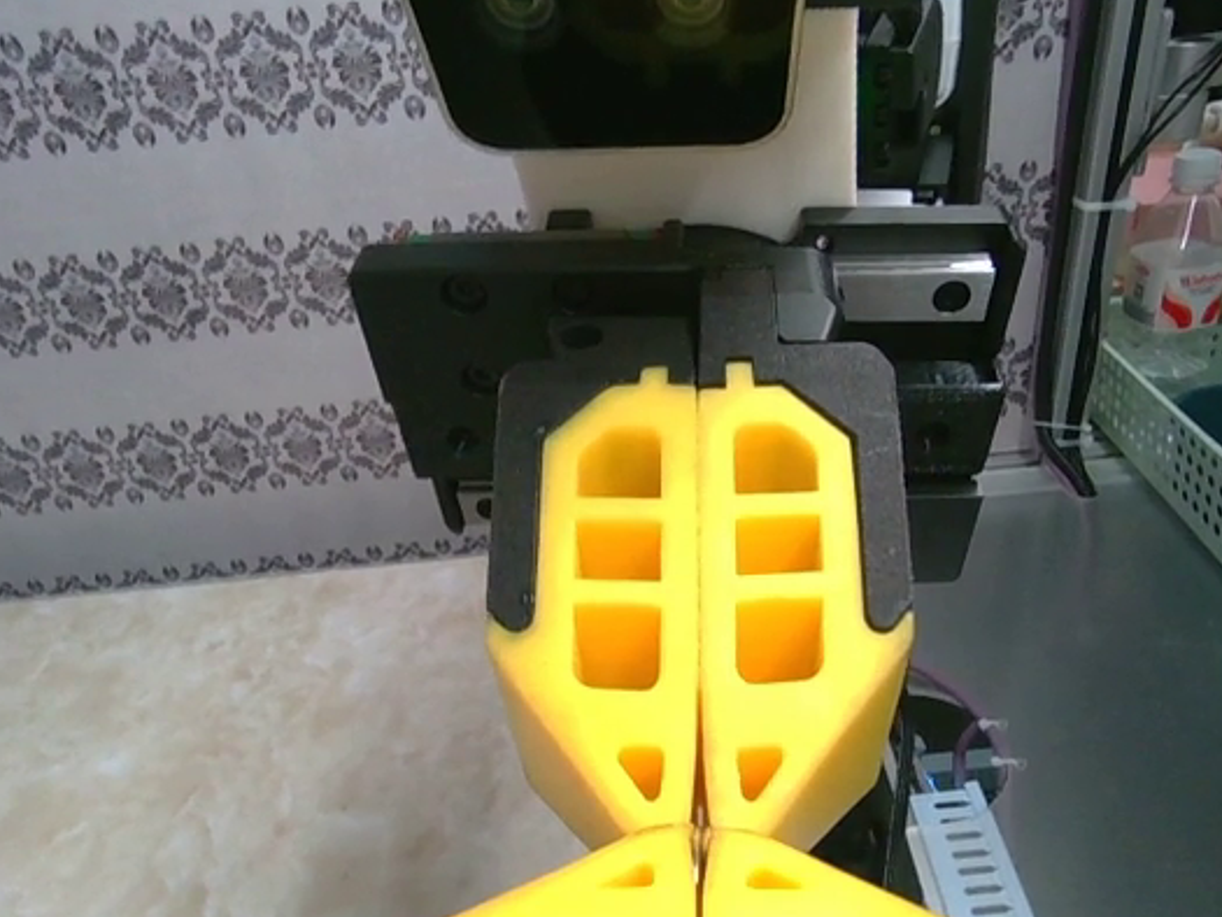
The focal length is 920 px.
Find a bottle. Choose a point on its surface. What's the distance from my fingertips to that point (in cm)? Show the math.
Where the fingertips would meet: at (699, 879), depth ≈ 9.4 cm
Bottle: at (1181, 240), depth ≈ 66.3 cm
Ahead = object depth - fingertip depth = 66.3 - 9.4 = 56.9 cm
Right of the fingertips ≈ 35.7 cm
Down from the fingertips ≈ -25.7 cm
Straight-line distance = √(ahead² + right² + down²) = √(56.9² + 35.7² + (-25.7)²) = 71.9 cm
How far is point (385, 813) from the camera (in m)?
0.510
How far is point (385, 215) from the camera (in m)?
0.635
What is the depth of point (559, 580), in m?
0.110
